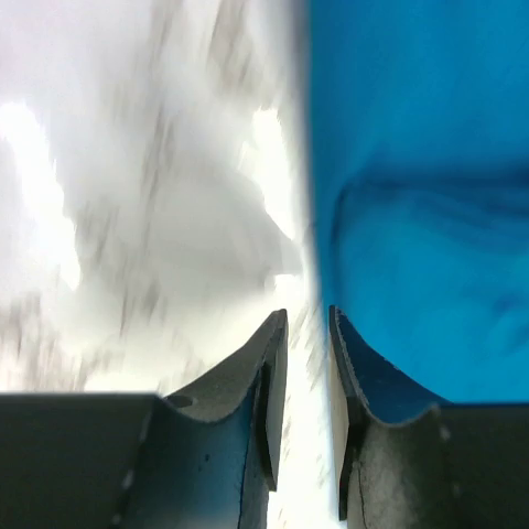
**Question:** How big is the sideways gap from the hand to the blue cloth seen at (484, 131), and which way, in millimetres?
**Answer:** right by 66 millimetres

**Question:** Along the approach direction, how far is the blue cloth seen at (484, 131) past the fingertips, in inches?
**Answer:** about 2.3 inches

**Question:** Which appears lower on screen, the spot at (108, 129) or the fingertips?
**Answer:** the fingertips

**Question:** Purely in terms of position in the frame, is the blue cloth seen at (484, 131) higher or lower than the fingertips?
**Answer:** higher

